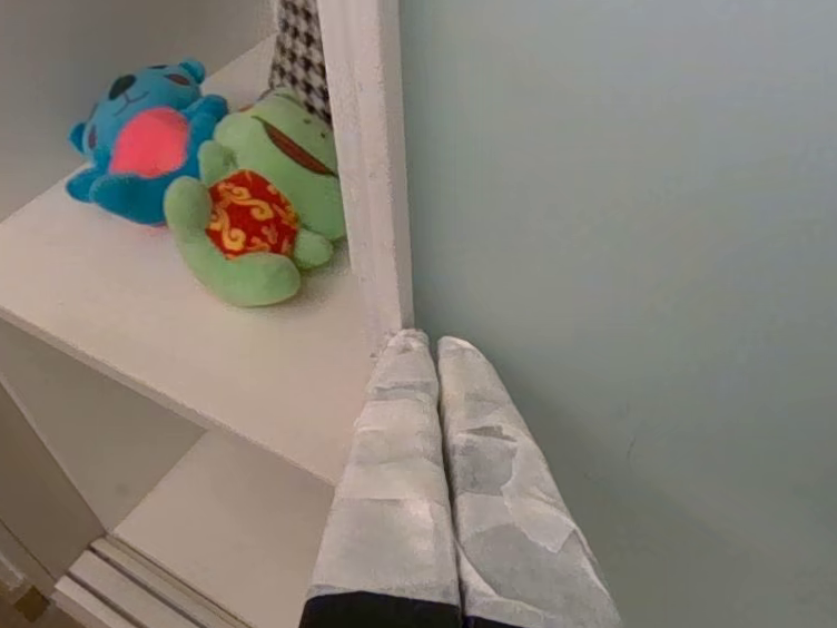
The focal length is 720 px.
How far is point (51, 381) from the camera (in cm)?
74.4
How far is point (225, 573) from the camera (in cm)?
90.2
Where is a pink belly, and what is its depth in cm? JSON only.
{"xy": [150, 147], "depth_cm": 57.4}
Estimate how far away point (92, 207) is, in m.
0.640
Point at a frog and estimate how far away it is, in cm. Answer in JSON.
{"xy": [254, 216], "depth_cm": 49.8}
